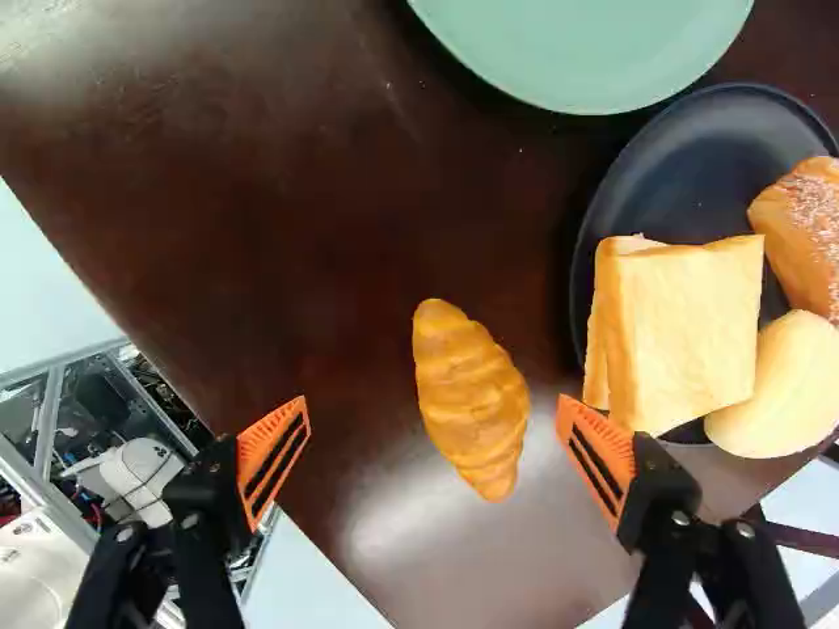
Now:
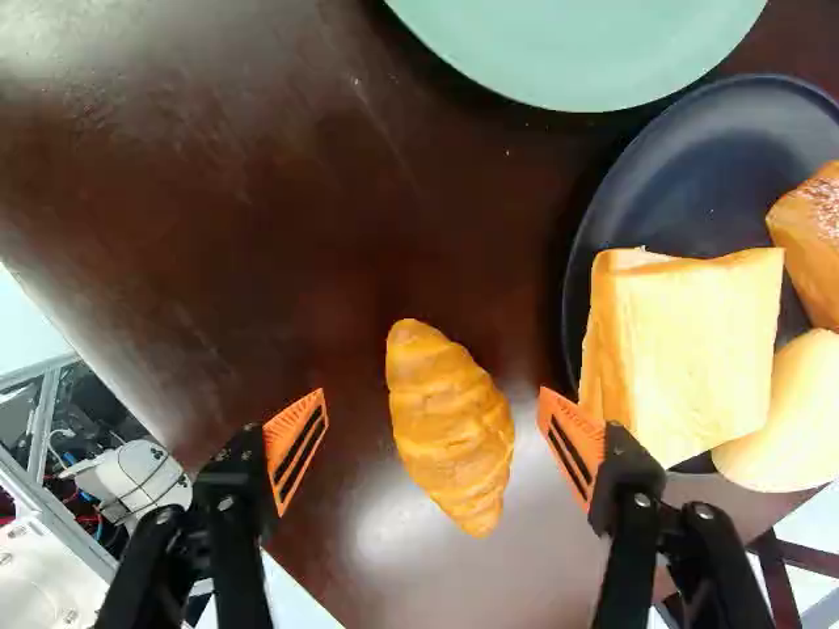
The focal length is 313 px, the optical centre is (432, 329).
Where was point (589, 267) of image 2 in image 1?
[592, 253]
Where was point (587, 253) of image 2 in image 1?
[592, 241]
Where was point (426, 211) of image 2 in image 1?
[447, 202]
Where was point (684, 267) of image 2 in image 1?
[678, 251]
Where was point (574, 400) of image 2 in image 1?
[581, 374]
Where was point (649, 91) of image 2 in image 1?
[645, 96]
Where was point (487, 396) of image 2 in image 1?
[505, 366]
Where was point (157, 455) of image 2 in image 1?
[161, 453]
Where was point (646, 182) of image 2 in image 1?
[643, 178]
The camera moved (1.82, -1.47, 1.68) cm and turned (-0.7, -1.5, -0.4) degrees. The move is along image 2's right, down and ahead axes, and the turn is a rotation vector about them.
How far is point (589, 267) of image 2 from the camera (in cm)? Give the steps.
Match in image 1: (592, 253)
Lens distortion: small
With the camera's turn undone = (592, 253) rotated by (0.7, 1.5, 0.4) degrees = (604, 249)
Disparity in y = 249 − 267 = -18 px
Pixels from centre = 249 − 329 = -80 px
Depth = (focal length × move down − pixels from centre × move ahead) / disparity = (313 × (-1.47) − (-80) × 1.68) / (-18) = (-460.11 − (-134.4)) / (-18) = -325.71 / (-18) = 18.1 cm
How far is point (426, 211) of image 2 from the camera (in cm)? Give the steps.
Match in image 1: (447, 202)
Lens distortion: small
With the camera's turn undone = (447, 202) rotated by (0.7, 1.5, 0.4) degrees = (456, 197)
Disparity in x = 456 − 426 = 30 px
Pixels from centre = 456 − 432 = 24 px
Depth = (focal length × move right − pixels from centre × move ahead) / disparity = (313 × 1.82 − 24 × 1.68) / 30 = (569.66 − 40.32) / 30 = 529.34 / 30 = 17.6 cm
